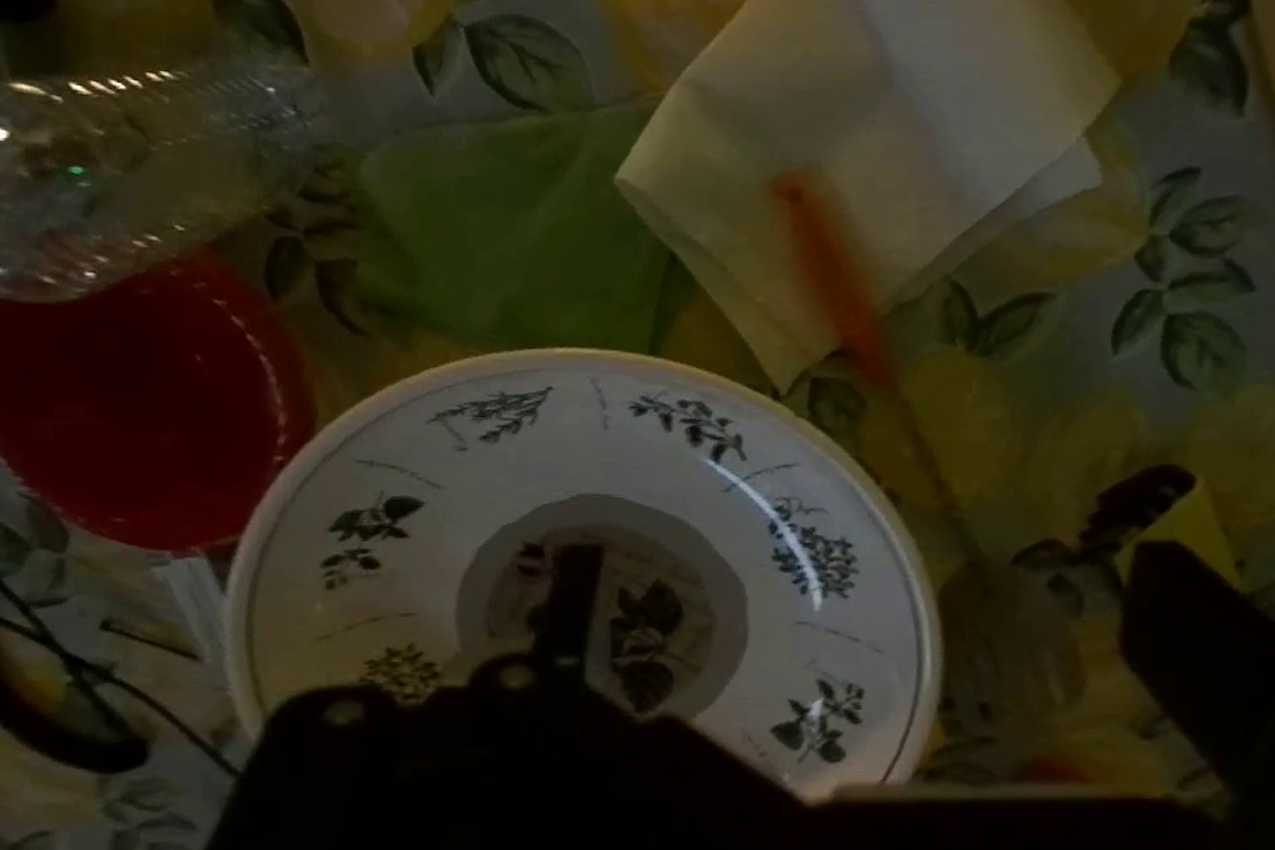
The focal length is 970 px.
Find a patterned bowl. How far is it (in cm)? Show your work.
Position in the image: (580, 430)
Opposite edges: (249, 526), (932, 597)
Size in pixels = √((932 - 249)² + (597 - 526)²) = 687 px
True size ≈ 29.1 cm
Depth = focal length · true size / size in pixels = 970 · 29.1 / 687 = 41.1 cm
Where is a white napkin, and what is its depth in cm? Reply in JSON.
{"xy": [975, 70], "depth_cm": 38.3}
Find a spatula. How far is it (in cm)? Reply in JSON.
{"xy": [833, 278], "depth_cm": 41.8}
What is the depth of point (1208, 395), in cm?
44.9
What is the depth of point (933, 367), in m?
0.447
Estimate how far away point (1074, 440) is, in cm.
46.0
